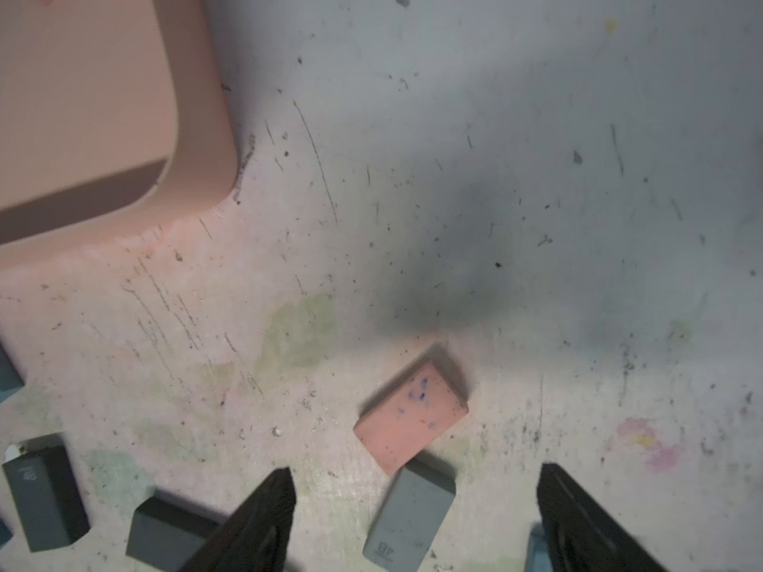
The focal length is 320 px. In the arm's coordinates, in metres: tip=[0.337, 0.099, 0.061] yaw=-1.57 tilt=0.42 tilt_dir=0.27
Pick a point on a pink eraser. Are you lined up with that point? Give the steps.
Pink eraser: pixel (411, 413)
Spot straight below the gripper: (419, 419)
Gap right in the image ≈ -0.004 m
Gap up in the image ≈ 0.002 m
Image right, in the arm's axes = (cos(yaw), sin(yaw)) = (cos(-1.57), sin(-1.57)) = (0.001, -1.000)
Image up, in the arm's axes = (-sin(yaw), cos(yaw)) = (1.000, 0.001)
Move = gap right × image right + gap up × image up = -0.004 × (0.001, -1.000) + 0.002 × (1.000, 0.001) = (0.002, 0.004) m
Target = tip + move = (0.337, 0.099) + (0.002, 0.004) = (0.339, 0.103) m
Distance to move = √(0.002² + 0.004²) = 0.004 m
Lined up (within 0.02 m)? 0.004 < 0.02, so yes
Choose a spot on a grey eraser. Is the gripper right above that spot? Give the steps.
Grey eraser: pixel (409, 517)
Spot straight below the gripper: (419, 419)
Gap right in the image ≈ -0.005 m
Gap up in the image ≈ -0.044 m
Image right, in the arm's axes = (cos(yaw), sin(yaw)) = (cos(-1.57), sin(-1.57)) = (0.001, -1.000)
Image up, in the arm's axes = (-sin(yaw), cos(yaw)) = (1.000, 0.001)
Move = gap right × image right + gap up × image up = -0.005 × (0.001, -1.000) + (-0.044) × (1.000, 0.001) = (-0.044, 0.005) m
Target = tip + move = (0.337, 0.099) + (-0.044, 0.005) = (0.293, 0.104) m
Distance to move = √((-0.044)² + 0.005²) = 0.044 m
Lined up (within 0.02 m)? 0.044 ≥ 0.02, so no
